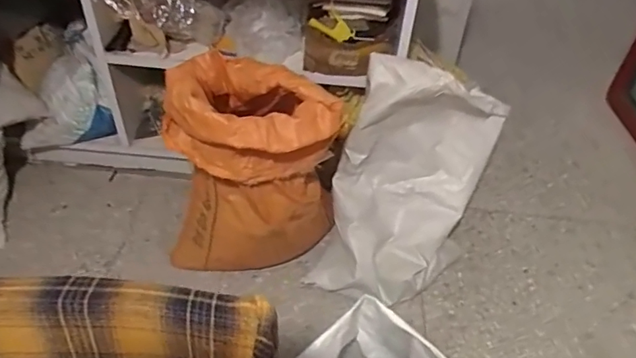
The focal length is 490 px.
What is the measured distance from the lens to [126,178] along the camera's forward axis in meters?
1.567

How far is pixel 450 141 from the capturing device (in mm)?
1366

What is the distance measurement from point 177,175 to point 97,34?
495 mm

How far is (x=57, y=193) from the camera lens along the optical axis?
149.8 centimetres

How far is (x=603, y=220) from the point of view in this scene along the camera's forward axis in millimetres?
1640

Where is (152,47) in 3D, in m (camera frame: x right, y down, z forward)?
(-0.444, -0.352, 1.323)

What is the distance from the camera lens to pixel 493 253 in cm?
150.3

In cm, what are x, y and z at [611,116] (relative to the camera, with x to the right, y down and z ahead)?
(110.5, -23.5, 186.3)

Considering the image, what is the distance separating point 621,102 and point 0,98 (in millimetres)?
2156

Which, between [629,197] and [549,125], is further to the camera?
[549,125]

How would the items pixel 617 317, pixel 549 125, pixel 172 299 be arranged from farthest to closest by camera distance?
1. pixel 549 125
2. pixel 617 317
3. pixel 172 299

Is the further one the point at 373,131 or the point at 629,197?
the point at 629,197

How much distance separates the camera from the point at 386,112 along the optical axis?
124.4cm

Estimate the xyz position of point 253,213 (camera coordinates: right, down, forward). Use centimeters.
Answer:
(-15.7, 8.2, 119.3)

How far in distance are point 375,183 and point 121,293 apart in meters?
1.053

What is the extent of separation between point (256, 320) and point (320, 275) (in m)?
0.981

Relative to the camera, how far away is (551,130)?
6.332 feet

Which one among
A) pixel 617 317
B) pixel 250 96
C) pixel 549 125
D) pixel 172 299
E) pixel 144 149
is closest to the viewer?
pixel 172 299

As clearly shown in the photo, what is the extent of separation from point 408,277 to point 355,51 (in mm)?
601

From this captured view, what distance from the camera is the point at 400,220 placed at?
1378mm

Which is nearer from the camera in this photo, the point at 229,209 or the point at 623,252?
the point at 229,209

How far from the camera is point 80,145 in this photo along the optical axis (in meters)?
1.526

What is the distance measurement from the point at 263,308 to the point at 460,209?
3.548 feet
